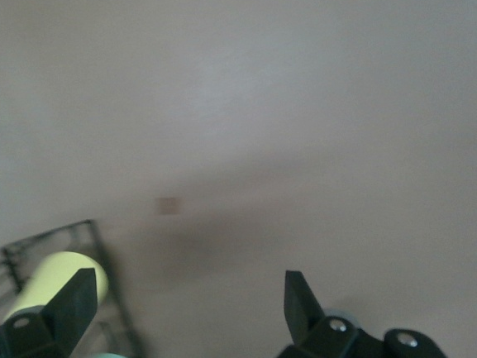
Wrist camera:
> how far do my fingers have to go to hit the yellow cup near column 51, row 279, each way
Shift 0.142 m left, 0.067 m down and 0.130 m forward.
